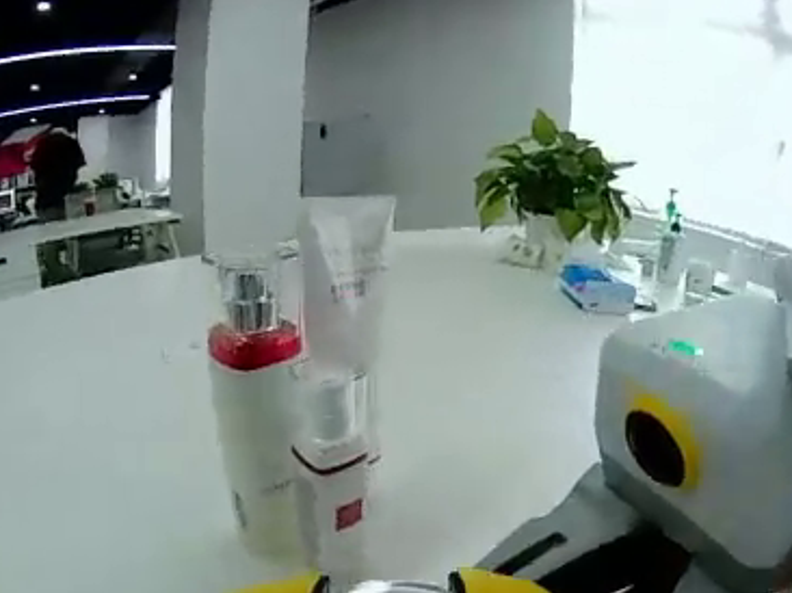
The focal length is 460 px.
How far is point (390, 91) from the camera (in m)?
2.642
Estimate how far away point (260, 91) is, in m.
2.282
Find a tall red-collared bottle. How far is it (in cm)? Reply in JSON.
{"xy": [254, 343], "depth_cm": 19.5}
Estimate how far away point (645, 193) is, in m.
1.768
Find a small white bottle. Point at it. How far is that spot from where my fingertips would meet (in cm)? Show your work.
Where the fingertips would meet: pixel (367, 542), depth: about 12.4 cm
Small white bottle: pixel (330, 440), depth: about 19.1 cm
Ahead = object depth - fingertip depth = 19.1 - 12.4 = 6.7 cm
Right of the fingertips: about -1.7 cm
Down from the fingertips: about -1.9 cm
Total distance = sqrt(ahead^2 + right^2 + down^2) = sqrt(6.7^2 + (-1.7)^2 + (-1.9)^2) = 7.2 cm
